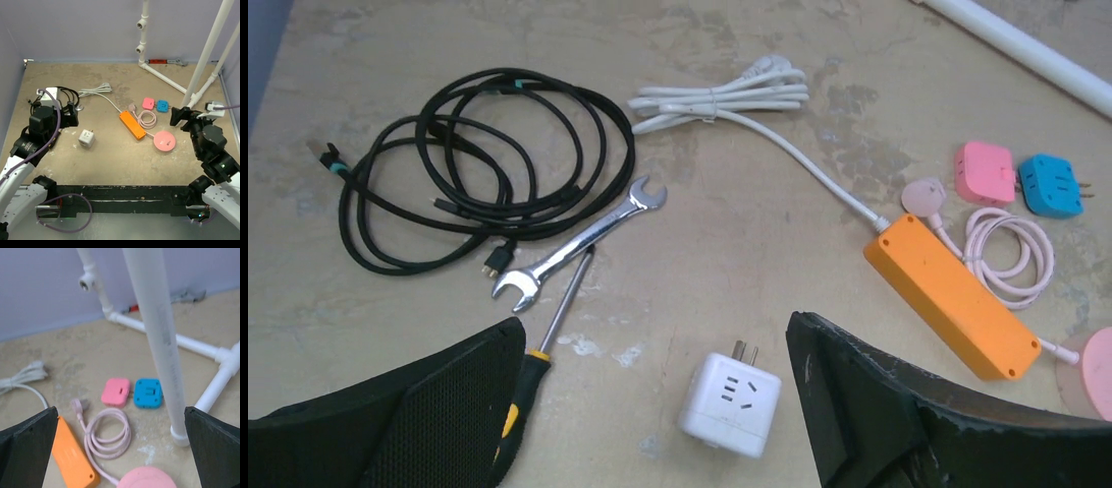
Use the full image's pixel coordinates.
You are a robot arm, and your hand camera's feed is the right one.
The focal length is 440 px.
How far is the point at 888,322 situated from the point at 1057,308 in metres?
0.178

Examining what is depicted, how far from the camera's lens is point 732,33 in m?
0.485

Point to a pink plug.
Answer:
(922, 196)

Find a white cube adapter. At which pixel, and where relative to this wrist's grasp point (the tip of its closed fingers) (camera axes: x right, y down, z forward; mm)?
[729,405], offset (37, 82, 146)

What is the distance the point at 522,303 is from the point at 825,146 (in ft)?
1.072

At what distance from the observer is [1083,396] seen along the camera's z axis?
0.365m

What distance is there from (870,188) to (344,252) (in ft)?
1.556

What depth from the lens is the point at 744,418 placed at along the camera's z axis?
0.292 meters

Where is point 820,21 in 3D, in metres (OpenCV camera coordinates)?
(0.156, -0.265, 0.508)

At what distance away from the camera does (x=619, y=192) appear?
395 millimetres

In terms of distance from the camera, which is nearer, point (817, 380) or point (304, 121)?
point (817, 380)

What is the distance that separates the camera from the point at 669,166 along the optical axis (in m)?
0.417

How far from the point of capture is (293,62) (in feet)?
1.337

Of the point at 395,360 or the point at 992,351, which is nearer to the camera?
the point at 395,360

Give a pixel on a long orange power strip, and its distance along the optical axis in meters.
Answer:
[951,295], 0.372 meters

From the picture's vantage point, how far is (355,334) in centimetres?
33.3

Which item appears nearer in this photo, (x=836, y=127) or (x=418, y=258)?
(x=418, y=258)

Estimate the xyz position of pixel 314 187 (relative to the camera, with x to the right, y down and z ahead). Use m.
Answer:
(-0.317, -0.051, 0.368)

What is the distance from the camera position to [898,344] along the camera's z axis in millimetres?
384

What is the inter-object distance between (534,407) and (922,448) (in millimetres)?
311
